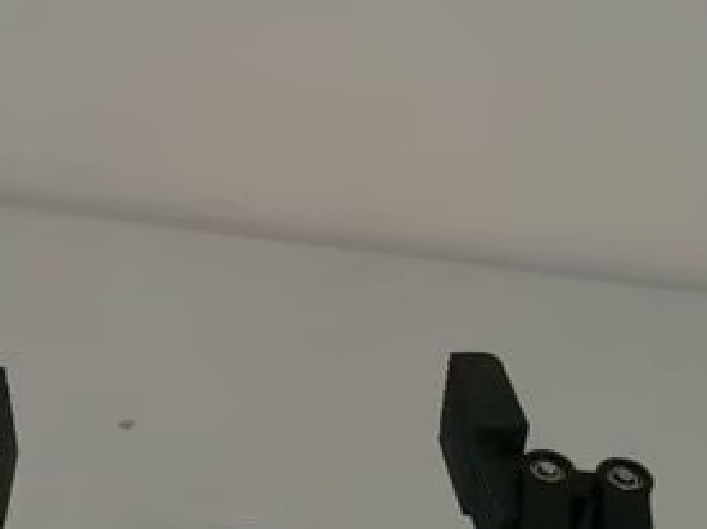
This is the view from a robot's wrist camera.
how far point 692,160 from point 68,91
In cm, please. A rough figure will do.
Between point 692,160 and point 68,91, the distance is 29 cm.
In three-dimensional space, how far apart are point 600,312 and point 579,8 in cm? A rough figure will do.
As the crow flies, point 600,312 to point 579,8 is 13 cm.
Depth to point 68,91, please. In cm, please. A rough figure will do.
The z-distance from the camera to point 68,91 is 49 cm.
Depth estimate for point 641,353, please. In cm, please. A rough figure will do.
From where the picture was taken, point 641,353 is about 44 cm away.
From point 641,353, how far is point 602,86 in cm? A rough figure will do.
The distance from point 641,353 to point 602,86 is 11 cm.
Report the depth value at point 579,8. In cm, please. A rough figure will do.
Point 579,8 is at a depth of 43 cm.
